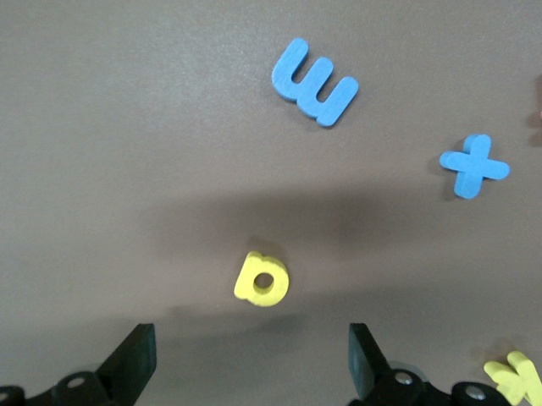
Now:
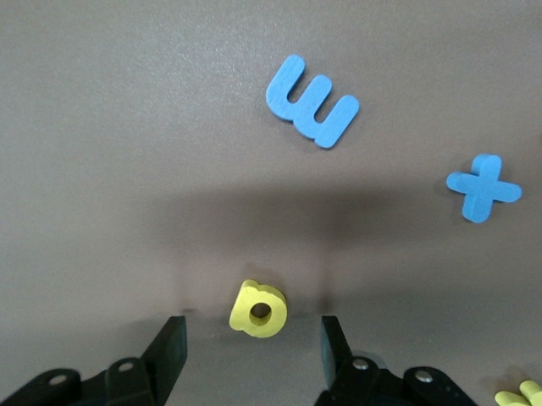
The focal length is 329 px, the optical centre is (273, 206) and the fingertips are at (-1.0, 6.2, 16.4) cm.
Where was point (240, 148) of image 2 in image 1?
[246, 126]
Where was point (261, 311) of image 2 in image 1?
[264, 281]
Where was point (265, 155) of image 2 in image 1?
[270, 133]
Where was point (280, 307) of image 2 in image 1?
[282, 277]
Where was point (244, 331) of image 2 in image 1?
[248, 299]
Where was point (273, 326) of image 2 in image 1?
[276, 294]
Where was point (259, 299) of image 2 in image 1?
[263, 268]
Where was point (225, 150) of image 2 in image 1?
[233, 129]
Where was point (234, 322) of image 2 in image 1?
[238, 291]
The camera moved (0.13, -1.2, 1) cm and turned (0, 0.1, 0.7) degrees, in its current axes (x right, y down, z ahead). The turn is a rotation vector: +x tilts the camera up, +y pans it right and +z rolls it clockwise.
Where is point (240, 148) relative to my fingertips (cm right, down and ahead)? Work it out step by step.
In image 1: (246, 126)
Lens distortion: small
Corrected for the turn = (246, 126) rotated by (0, -0.1, -0.7) degrees = (244, 126)
Parallax in y = 126 - 148 = -22 px
Pixels from centre = 126 - 206 = -80 px
Depth = (focal length * move down - pixels from centre * move ahead) / parallax = (329 * (-1.2) - (-80) * 1) / (-22) = (-394.8 - (-80)) / (-22) = -314.8 / (-22) = 14.3 cm
Right of the camera = (x - centre x) * depth / focal length = (240 - 273) * 14.3 / 329 = -1.4 cm
Down from the camera = (y - centre y) * depth / focal length = (148 - 206) * 14.3 / 329 = -2.5 cm
From the fingertips = (right, down, depth) - fingertips = (-1.4, -2.5, 14.3) - (-1.0, 6.2, 16.4) = (-0.4, -8.7, -2.1) cm
Between the fingers? no
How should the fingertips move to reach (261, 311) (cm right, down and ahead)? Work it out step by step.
In image 1: (264, 281)
Lens distortion: small
Corrected for the turn = (264, 281) rotated by (0, -0.1, -0.7) degrees = (264, 281)
Parallax in y = 281 - 311 = -30 px
Pixels from centre = 281 - 206 = 75 px
Depth = (focal length * move down - pixels from centre * move ahead) / parallax = (329 * (-1.2) - 75 * 1) / (-30) = (-394.8 - 75) / (-30) = -469.8 / (-30) = 15.7 cm
Right of the camera = (x - centre x) * depth / focal length = (261 - 273) * 15.7 / 329 = -0.6 cm
Down from the camera = (y - centre y) * depth / focal length = (311 - 206) * 15.7 / 329 = 5.0 cm
From the fingertips = (right, down, depth) - fingertips = (-0.6, 5.0, 15.7) - (-1.0, 6.2, 16.4) = (0.4, -1.2, -0.7) cm
Between the fingers? maybe
